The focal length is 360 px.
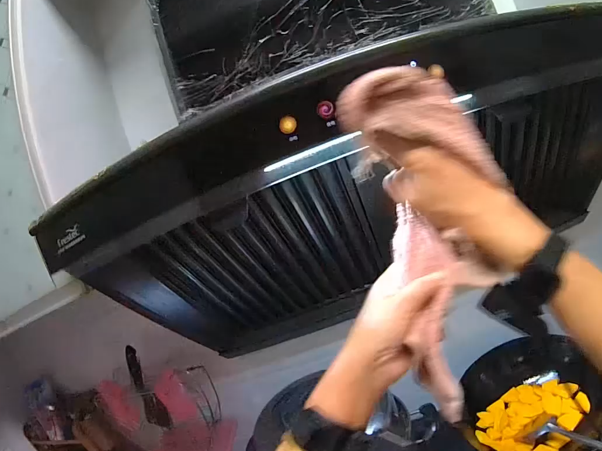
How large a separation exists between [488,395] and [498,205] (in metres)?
0.597

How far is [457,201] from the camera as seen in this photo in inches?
11.17

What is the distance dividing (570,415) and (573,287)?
0.583 m

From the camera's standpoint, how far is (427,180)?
0.957 ft

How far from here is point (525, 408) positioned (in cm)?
60.9

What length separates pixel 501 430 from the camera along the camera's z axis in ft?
1.884

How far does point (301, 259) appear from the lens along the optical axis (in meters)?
0.609

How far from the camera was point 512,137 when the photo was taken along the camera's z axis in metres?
0.460

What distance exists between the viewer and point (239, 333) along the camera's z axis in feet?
2.448

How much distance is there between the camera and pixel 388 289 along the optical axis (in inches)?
11.38

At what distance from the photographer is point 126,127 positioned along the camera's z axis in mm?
803

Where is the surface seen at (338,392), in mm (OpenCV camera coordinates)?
(24, 125, 247)

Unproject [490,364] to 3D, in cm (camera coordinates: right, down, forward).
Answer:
(38.9, 30.0, 64.2)

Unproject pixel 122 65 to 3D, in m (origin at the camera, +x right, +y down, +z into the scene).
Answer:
(-0.447, -0.375, 0.725)
